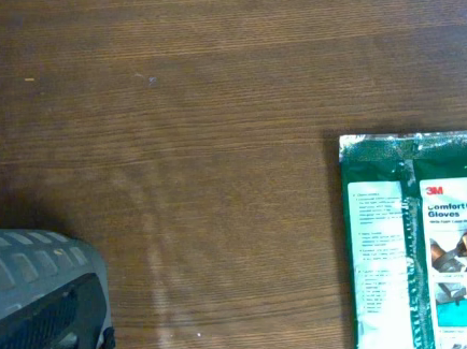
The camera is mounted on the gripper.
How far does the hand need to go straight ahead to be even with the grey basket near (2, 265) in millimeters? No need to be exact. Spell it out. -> one hundred one millimetres
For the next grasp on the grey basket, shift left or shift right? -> left
